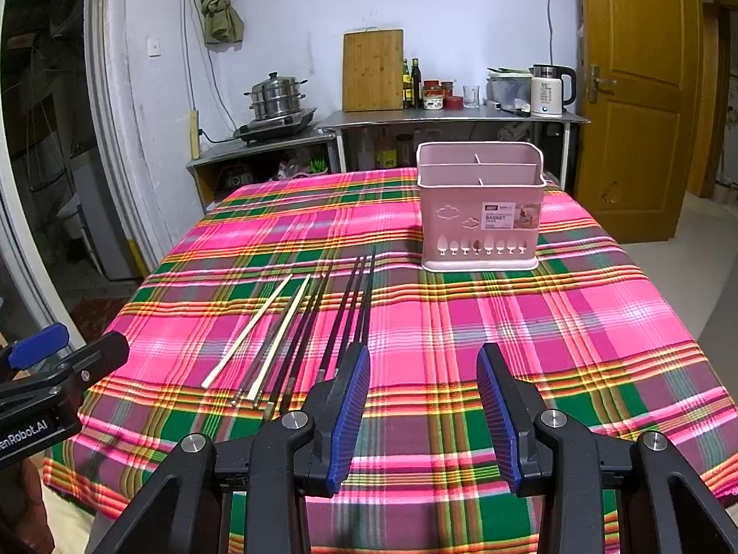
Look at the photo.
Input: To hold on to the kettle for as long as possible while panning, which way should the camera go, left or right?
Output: right
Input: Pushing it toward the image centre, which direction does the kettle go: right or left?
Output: left
